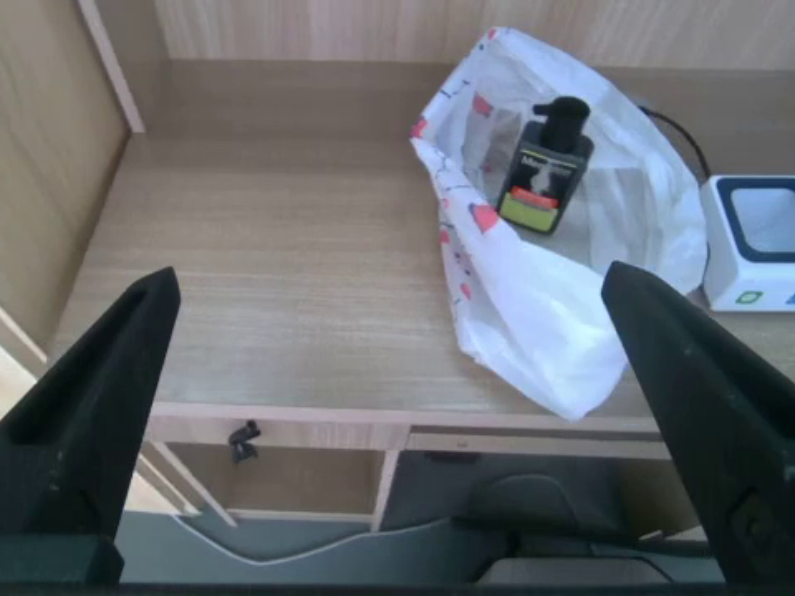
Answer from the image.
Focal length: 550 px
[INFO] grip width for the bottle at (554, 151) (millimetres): 57
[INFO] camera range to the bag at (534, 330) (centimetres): 39.2
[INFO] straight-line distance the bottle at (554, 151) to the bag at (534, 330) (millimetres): 162
